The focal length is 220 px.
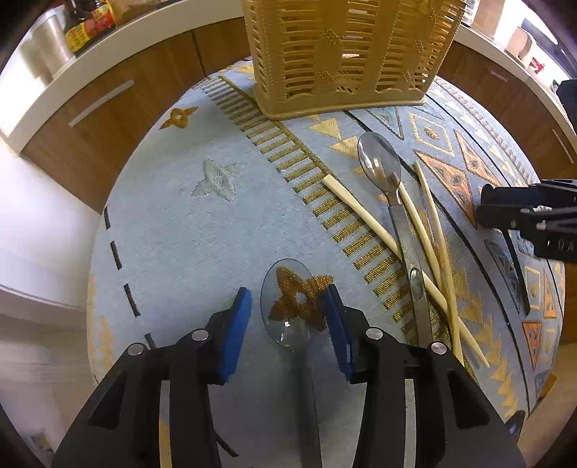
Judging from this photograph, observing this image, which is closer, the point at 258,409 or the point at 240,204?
the point at 258,409

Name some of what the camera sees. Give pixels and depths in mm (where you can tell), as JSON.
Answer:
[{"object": "light blue cloth", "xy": [188, 223], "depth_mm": 145}, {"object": "clear plastic spoon", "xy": [286, 306]}, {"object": "metal spoon", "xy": [392, 194], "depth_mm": 143}, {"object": "yellow slotted utensil basket", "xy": [346, 54], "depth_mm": 124}]

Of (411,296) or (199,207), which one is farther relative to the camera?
(199,207)

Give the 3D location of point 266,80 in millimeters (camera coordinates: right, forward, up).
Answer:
(-17, 136, 120)

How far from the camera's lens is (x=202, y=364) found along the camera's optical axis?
0.06 m

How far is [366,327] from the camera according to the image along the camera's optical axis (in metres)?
0.08

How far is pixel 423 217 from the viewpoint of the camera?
0.469ft

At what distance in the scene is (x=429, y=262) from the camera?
0.435ft

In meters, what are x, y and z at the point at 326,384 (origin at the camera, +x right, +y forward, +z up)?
(0.023, 0.112, -0.087)

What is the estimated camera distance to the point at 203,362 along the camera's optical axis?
6.5cm

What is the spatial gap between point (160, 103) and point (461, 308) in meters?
0.46

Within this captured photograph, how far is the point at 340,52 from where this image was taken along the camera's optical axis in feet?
0.38

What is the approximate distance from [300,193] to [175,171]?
0.10 meters

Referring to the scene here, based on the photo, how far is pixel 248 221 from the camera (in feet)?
0.47

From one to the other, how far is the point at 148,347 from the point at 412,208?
0.21 meters

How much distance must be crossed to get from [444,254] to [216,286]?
6.15 inches

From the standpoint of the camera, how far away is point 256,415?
105 mm

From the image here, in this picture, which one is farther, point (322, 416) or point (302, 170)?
point (302, 170)
